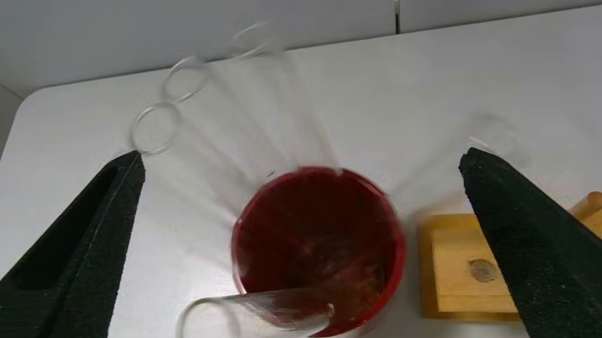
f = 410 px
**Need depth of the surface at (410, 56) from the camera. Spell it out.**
thirty-three centimetres

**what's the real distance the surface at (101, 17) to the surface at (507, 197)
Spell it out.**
thirty-four centimetres

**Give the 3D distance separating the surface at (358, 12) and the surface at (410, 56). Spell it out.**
five centimetres

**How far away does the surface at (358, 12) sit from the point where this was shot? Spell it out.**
thirty-two centimetres

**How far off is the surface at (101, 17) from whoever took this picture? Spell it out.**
thirty-three centimetres

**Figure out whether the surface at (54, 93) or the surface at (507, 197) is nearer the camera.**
the surface at (507, 197)

